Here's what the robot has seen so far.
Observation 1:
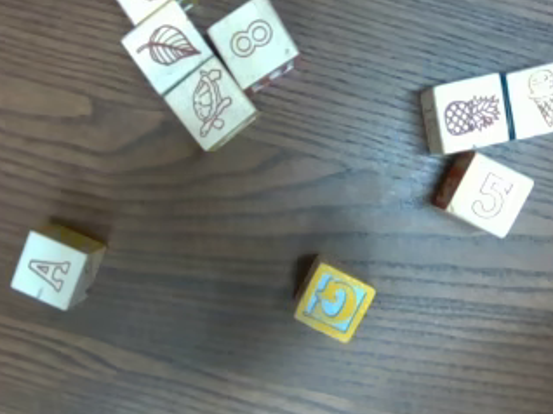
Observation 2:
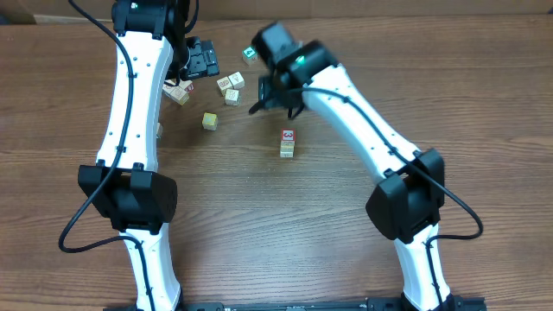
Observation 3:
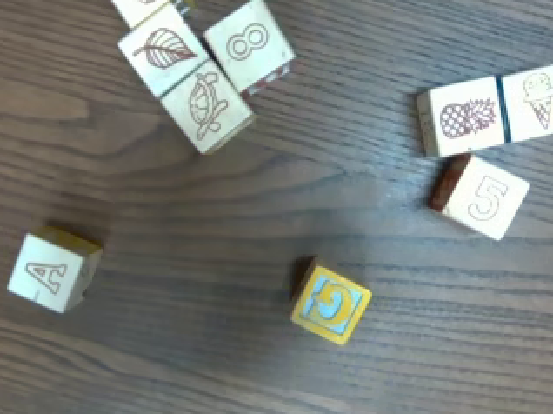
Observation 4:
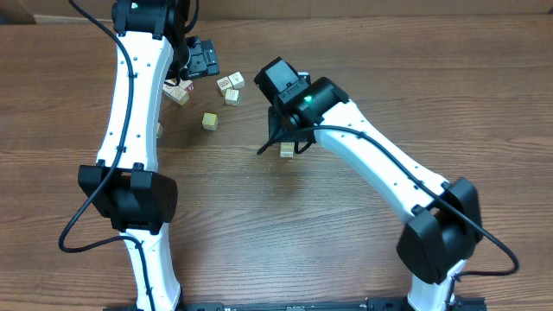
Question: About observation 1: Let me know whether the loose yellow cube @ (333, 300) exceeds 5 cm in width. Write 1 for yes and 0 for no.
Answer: 0

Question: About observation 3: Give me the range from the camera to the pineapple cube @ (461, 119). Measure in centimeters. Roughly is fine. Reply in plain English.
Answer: The camera is separated from the pineapple cube @ (461, 119) by 25 cm.

